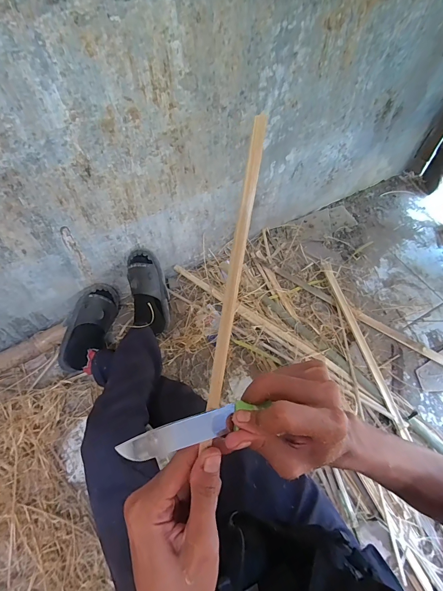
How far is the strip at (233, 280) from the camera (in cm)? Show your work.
Edges: (263, 112), (211, 409)
Actual span ≈ 22.5 cm
Span in pixels = √((263 − 211)² + (409 − 112)²) = 302 px
Focal length ≈ 300 px
Distance from the camera = focal length × actual span / span in pixels = 300 × 22.5 / 302 = 22.4 cm
